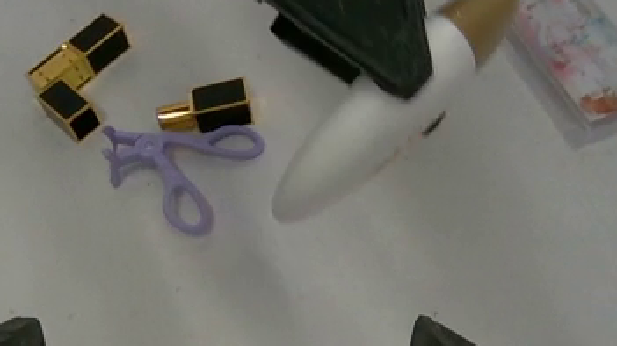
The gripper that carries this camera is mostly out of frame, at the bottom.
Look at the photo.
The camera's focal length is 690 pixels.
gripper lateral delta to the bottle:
Right 4 cm
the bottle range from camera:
20 cm
